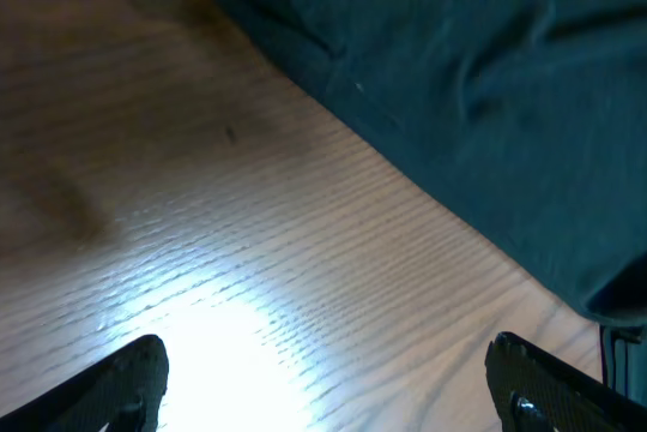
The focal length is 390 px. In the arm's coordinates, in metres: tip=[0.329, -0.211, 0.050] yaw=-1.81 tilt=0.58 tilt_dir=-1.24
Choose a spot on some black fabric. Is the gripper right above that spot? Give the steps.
Black fabric: at (530, 101)
Spot straight below the gripper: (247, 282)
Gap right in the image ≈ 0.154 m
Gap up in the image ≈ 0.078 m
Image right, in the arm's axes = (cos(yaw), sin(yaw)) = (cos(-1.81), sin(-1.81)) = (-0.237, -0.972)
Image up, in the arm's axes = (-sin(yaw), cos(yaw)) = (0.972, -0.237)
Move = gap right × image right + gap up × image up = 0.154 × (-0.237, -0.972) + 0.078 × (0.972, -0.237) = (0.039, -0.168) m
Goal = tip + move = (0.329, -0.211) + (0.039, -0.168) = (0.368, -0.379) m
Distance to move = √(0.039² + (-0.168)²) = 0.172 m
Lined up (within 0.02 m)? 0.172 ≥ 0.02, so no
